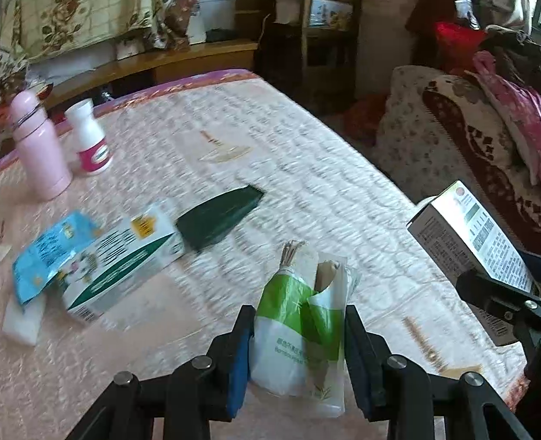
(1) How far is the spot at (346, 170) to the spot at (348, 410)?
A) 7 in
B) 11 in
Solution: B
(2) What's the depth of the spot at (346, 170) in this frame?
A) 13 in
B) 20 in
C) 31 in
D) 49 in
Solution: A
(3) Tell me how far into the scene the spot at (348, 410) sits, measured from the camera.
A) 3 in
B) 6 in
C) 1 in
Solution: B
(4) Camera-to-spot at (191, 43) range?
A) 46 in
B) 28 in
Solution: A
(5) How far away from the viewer does the spot at (112, 291) sit?
A) 7 in
B) 13 in
Solution: A
(6) Quick one: the spot at (497, 282) or the spot at (164, 133), which is farther out from the camera?
A) the spot at (497, 282)
B) the spot at (164, 133)
Solution: B
(7) From the spot at (164, 133), how far is the spot at (332, 34)?
A) 26 in
B) 49 in
C) 13 in
D) 7 in
Solution: B
